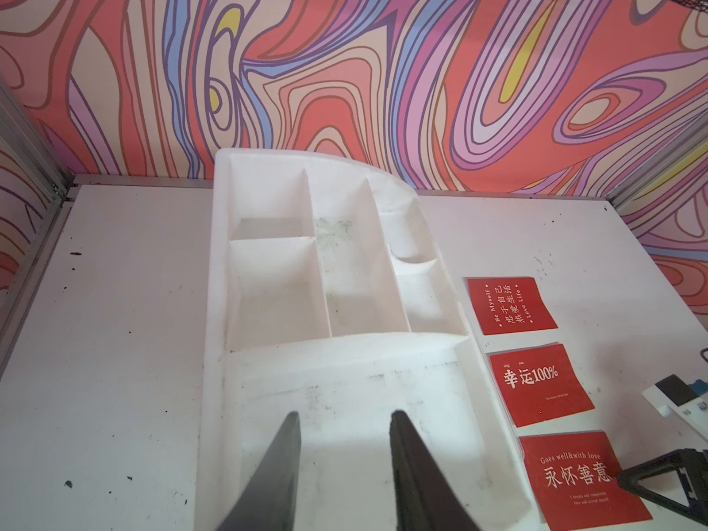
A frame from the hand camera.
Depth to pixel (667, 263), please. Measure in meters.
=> 0.700m.
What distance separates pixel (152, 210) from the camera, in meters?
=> 0.467m.
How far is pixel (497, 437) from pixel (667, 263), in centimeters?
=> 81.4cm.
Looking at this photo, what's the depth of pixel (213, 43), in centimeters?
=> 38.6cm.
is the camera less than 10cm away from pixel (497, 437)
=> No.
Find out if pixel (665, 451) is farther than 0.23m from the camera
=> Yes.
